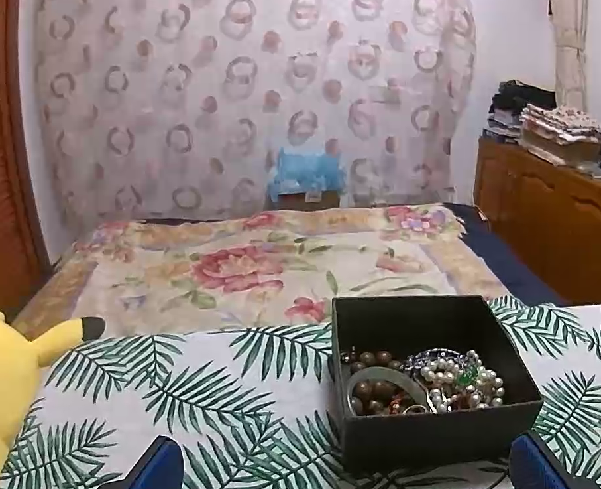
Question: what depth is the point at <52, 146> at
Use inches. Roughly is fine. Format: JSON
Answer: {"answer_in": 75}

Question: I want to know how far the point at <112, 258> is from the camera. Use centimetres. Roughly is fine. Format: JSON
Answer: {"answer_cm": 120}

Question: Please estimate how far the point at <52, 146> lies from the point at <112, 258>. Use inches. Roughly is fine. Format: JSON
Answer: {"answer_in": 47}

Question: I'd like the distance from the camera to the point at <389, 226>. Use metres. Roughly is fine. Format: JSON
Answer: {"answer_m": 1.40}

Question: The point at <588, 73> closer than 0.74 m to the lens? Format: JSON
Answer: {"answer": false}

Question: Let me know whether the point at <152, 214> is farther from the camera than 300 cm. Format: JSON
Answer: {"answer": false}

